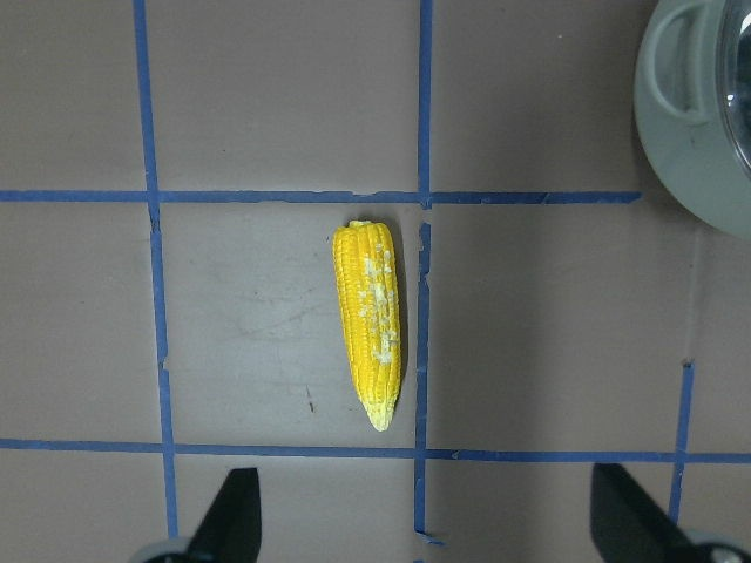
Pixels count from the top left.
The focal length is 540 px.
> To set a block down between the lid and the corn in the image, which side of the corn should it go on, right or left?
right
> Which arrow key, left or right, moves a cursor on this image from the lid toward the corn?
left
